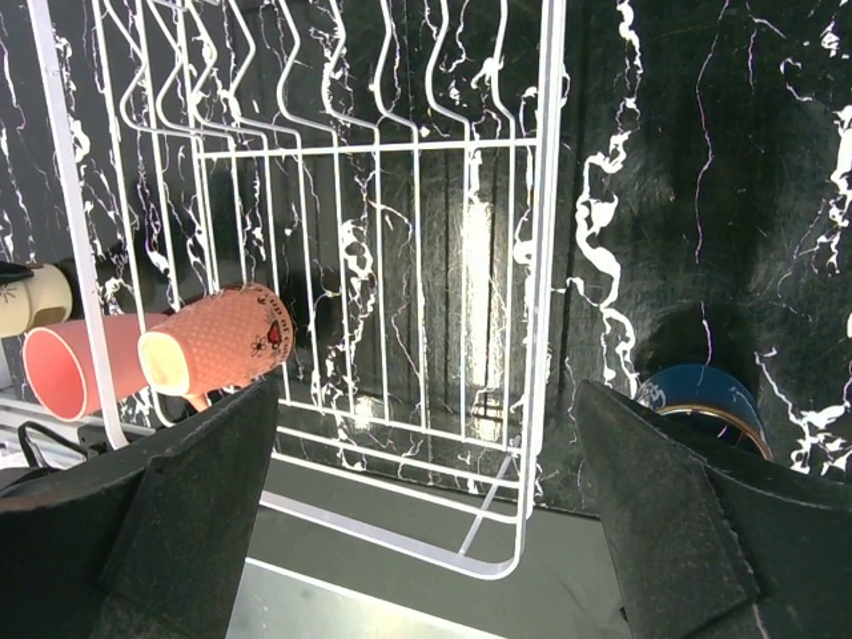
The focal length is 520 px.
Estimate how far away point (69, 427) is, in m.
0.603
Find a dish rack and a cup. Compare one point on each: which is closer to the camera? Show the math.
Dish rack: pixel (416, 382), depth ≈ 38.5 cm
Cup: pixel (229, 338), depth ≈ 33.8 cm
Compare the depths: 33.8 < 38.5
Closer to the camera: cup
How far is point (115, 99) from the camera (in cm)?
45.1
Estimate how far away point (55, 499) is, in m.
0.068
